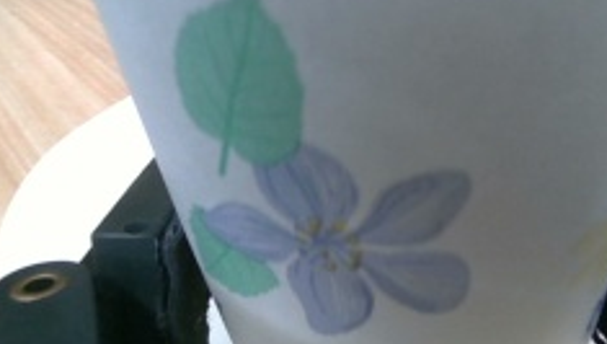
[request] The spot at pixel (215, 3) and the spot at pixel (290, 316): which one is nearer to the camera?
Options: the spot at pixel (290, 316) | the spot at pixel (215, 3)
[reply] the spot at pixel (215, 3)
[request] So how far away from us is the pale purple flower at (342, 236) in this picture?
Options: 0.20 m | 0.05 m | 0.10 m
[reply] 0.05 m
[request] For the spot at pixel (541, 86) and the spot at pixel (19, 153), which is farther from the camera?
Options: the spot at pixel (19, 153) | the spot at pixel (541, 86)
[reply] the spot at pixel (19, 153)
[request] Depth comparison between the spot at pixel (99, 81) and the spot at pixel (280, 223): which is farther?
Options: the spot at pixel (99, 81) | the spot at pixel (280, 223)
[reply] the spot at pixel (99, 81)
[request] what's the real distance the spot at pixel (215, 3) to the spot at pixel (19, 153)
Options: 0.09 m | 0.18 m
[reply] 0.18 m
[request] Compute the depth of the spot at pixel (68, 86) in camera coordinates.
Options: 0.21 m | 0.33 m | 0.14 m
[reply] 0.21 m
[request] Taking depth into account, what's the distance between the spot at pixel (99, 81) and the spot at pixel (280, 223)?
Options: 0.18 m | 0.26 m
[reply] 0.18 m
